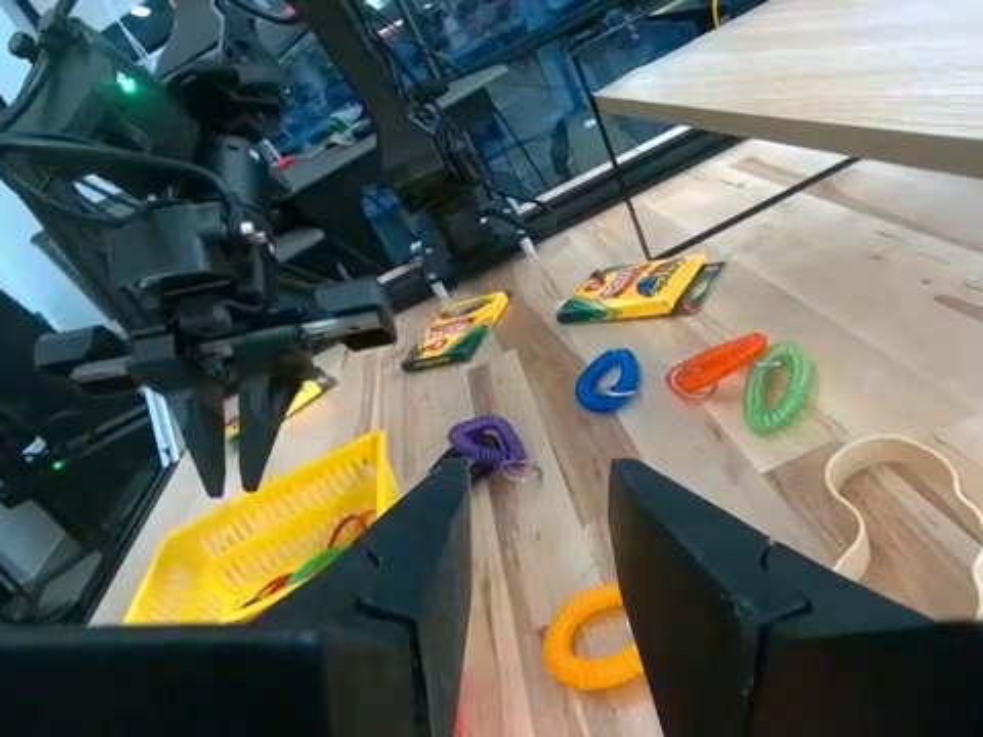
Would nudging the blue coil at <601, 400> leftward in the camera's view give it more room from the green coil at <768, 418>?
yes
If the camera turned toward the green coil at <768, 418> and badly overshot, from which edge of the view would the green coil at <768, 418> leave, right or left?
left
